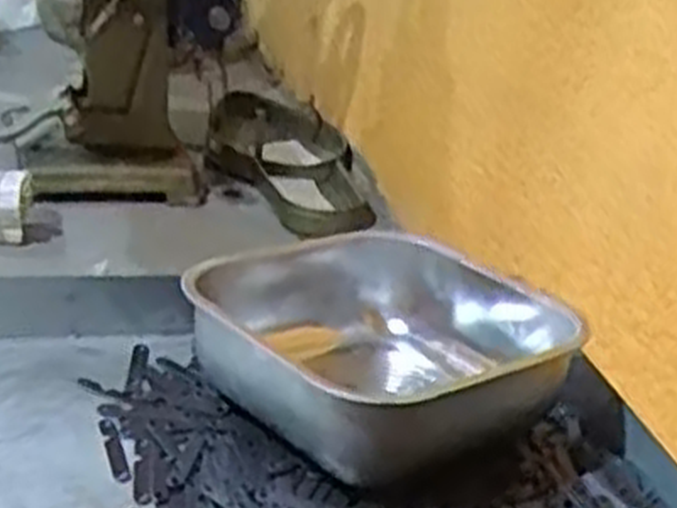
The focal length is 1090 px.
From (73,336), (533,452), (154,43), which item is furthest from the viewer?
(154,43)

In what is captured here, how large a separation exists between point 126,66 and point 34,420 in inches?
83.52

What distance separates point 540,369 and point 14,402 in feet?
0.897

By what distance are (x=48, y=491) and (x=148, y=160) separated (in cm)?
227.7

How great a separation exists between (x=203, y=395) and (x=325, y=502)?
0.370 feet

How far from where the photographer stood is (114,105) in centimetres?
258.3

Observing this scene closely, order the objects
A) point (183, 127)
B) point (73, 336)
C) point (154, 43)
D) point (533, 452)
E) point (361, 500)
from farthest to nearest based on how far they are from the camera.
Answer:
point (183, 127)
point (154, 43)
point (73, 336)
point (533, 452)
point (361, 500)

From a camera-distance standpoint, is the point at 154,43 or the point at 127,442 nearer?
the point at 127,442

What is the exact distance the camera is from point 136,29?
2.522 meters

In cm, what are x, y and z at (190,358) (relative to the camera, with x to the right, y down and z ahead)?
(-8.6, 6.1, 63.8)

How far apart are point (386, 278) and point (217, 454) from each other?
0.588 feet

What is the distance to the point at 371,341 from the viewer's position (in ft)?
2.193

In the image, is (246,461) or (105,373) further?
(105,373)

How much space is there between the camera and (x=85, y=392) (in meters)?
0.595

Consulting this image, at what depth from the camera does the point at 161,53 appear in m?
2.463

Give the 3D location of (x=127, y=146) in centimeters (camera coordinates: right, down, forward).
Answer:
(-51.1, -25.8, 270.9)

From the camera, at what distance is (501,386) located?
0.519 meters

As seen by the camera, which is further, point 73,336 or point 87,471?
point 73,336

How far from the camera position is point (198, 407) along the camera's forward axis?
58.9 centimetres

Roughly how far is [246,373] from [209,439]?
0.039 m

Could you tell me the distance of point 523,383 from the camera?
52.8cm

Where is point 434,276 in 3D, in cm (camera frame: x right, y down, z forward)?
(5.9, 1.4, 66.6)

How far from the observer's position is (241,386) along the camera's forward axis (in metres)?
0.577
